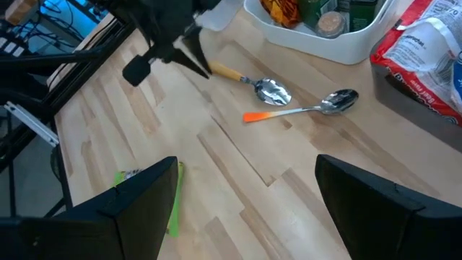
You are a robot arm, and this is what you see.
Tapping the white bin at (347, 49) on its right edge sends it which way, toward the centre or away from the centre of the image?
toward the centre

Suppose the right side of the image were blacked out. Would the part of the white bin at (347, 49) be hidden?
yes

